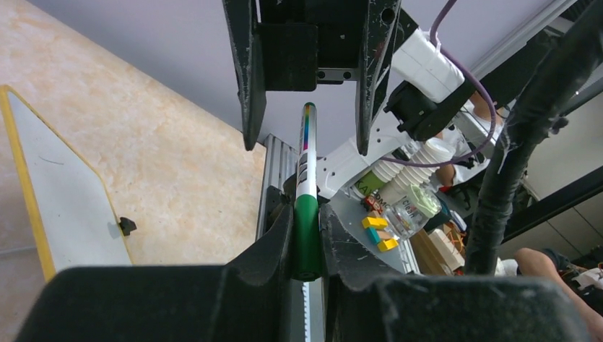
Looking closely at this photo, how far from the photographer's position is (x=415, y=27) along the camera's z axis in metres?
0.337

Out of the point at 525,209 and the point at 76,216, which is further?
the point at 525,209

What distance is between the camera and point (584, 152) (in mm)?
3681

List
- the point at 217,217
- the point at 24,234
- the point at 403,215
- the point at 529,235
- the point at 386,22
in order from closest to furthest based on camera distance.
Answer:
the point at 386,22 → the point at 24,234 → the point at 217,217 → the point at 403,215 → the point at 529,235

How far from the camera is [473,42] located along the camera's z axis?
0.764 metres

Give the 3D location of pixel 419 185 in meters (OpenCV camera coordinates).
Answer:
(0.397, 0.049, 1.042)

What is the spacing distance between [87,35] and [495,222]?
2.891ft

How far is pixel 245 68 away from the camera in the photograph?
0.186 metres

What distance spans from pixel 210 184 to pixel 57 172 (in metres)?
0.337

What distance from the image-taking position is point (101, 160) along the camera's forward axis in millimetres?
514

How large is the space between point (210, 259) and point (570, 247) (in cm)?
475.9

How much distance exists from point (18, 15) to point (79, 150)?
0.324 metres

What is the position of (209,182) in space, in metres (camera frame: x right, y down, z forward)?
(-0.188, 0.024, 0.646)

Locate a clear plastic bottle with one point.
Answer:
(409, 209)

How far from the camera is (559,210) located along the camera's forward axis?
3.664m

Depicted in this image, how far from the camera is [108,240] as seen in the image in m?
0.365

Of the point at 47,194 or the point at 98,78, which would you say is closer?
the point at 47,194

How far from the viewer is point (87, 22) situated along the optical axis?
70.4cm
